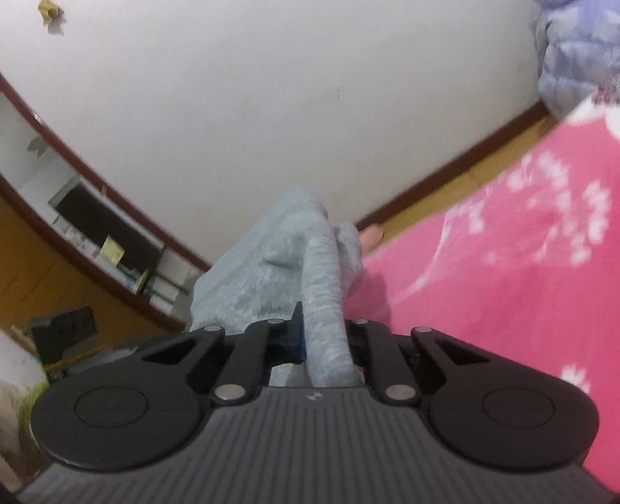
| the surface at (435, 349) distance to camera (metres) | 0.07 |
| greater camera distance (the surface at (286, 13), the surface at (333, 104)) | surface at (333, 104) |
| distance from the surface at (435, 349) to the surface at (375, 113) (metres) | 0.87 |
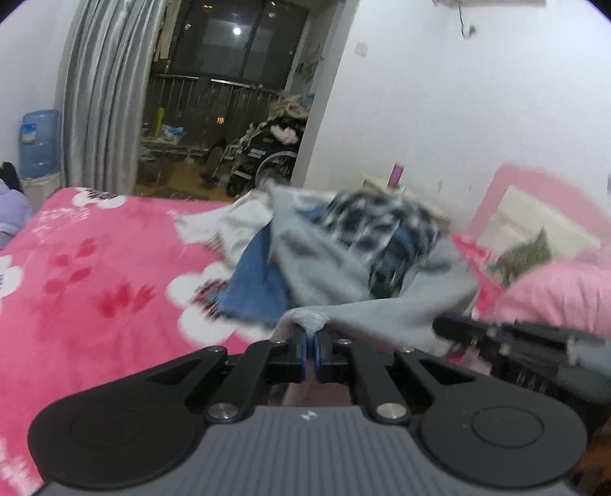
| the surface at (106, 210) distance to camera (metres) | 0.66 |
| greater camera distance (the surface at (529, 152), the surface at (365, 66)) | surface at (365, 66) |
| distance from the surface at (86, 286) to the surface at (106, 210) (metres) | 0.35 |
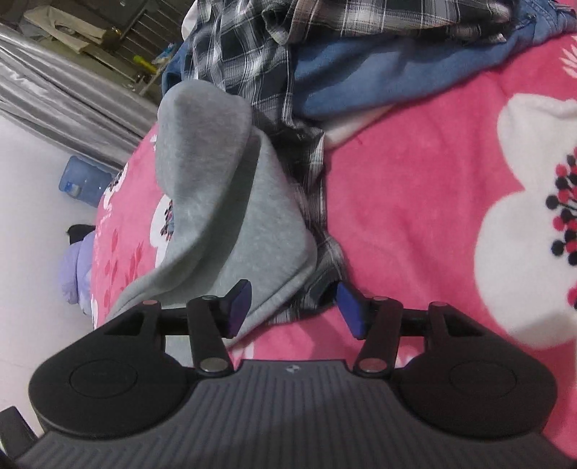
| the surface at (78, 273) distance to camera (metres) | 0.88 |
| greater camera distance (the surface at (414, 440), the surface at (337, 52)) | surface at (337, 52) |
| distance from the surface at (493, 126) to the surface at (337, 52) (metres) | 0.13 |
